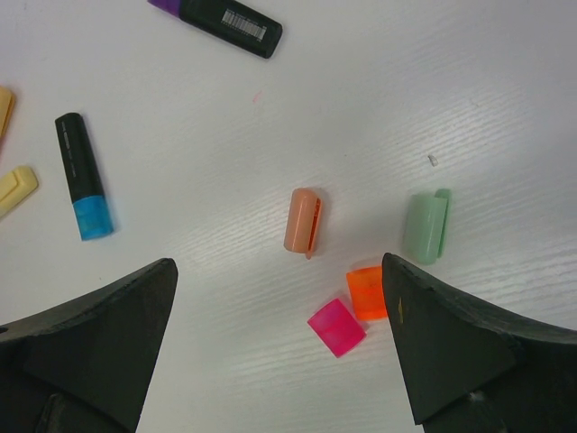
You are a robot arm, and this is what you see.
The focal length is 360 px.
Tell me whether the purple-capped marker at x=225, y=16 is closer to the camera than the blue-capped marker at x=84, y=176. Yes.
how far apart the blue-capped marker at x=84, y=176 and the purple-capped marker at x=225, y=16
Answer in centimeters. 16.6 centimeters.
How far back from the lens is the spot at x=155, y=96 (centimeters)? 27.3 centimeters.
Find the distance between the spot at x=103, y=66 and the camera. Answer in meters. 0.286 meters.
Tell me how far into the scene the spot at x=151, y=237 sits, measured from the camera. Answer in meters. 0.283 meters.
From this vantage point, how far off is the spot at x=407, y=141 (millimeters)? 220 millimeters.
